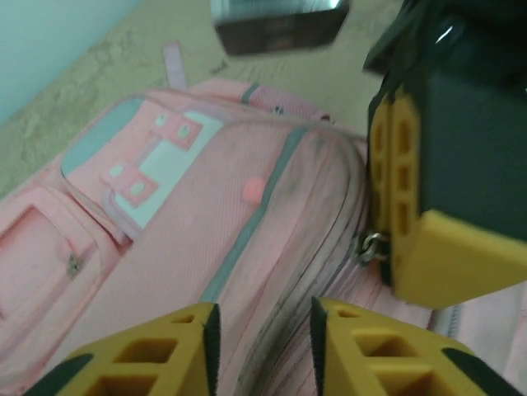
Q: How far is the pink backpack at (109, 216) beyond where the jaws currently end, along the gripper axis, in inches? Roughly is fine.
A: 6 inches
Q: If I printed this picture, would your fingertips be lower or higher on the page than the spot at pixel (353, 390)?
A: Higher
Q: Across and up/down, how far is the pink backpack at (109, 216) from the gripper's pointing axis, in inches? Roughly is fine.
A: Left 5 inches; down 2 inches
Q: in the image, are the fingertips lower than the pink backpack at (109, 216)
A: Yes
